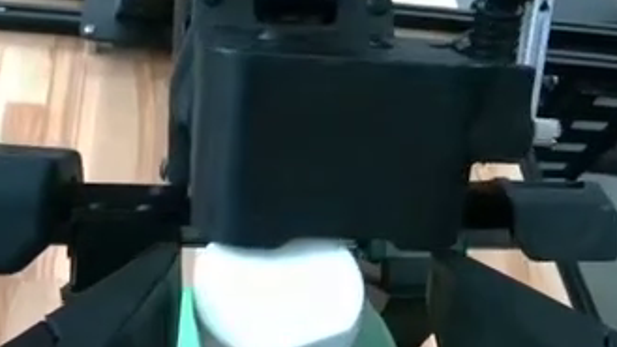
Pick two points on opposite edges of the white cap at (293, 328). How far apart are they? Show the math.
True span ~ 2.4 cm
Edges: (199, 333), (358, 326)
Span in the image = sqrt((358 - 199)**2 + (333 - 326)**2) = 159 px
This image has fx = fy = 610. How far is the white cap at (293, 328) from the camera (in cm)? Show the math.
Distance = focal length * true span / span in the image = 610 * 2.4 / 159 = 9.2 cm
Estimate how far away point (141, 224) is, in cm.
15.2
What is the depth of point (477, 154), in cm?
10.4
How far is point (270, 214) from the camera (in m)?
0.097
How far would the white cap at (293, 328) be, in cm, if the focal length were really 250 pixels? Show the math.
Distance = focal length * true span / span in the image = 250 * 2.4 / 159 = 3.8 cm
